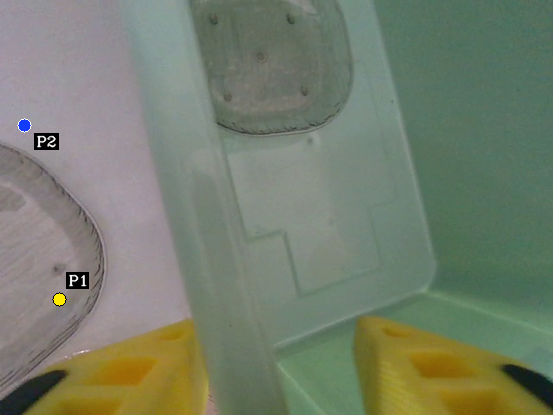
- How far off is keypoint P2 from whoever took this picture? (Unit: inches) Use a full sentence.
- The z-distance from the camera to keypoint P2 is 8.7 inches.
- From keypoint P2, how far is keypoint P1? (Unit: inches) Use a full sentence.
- The segment joining keypoint P2 and keypoint P1 has a length of 4.6 inches.
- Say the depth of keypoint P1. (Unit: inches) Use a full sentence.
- Keypoint P1 lies at roughly 8.7 inches from the camera.
